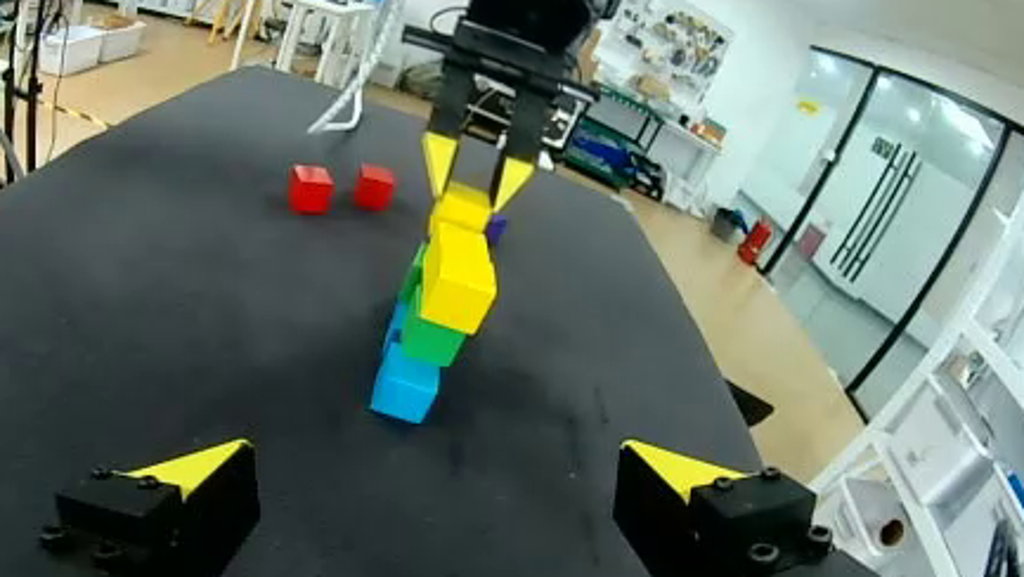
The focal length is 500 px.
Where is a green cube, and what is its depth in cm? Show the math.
Location: (431, 344)
Edge pixels: (407, 313), (451, 360)
Apparent size = √((451 - 407)² + (360 - 313)²) = 64 px
Physical size ≈ 3.6 cm
Distance from the camera = focal length × physical size / apparent size = 500 × 3.6 / 64 = 28.1 cm
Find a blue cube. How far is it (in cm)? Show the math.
Location: (405, 386)
Edge pixels: (379, 375), (436, 393)
Apparent size = √((436 - 379)² + (393 - 375)²) = 60 px
Physical size ≈ 3.1 cm
Distance from the camera = focal length × physical size / apparent size = 500 × 3.1 / 60 = 25.8 cm
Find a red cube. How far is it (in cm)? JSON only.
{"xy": [310, 185], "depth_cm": 40.6}
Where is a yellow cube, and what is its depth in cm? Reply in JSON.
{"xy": [457, 266], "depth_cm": 25.8}
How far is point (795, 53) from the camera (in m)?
3.782
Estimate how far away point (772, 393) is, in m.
2.184
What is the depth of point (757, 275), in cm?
387.1
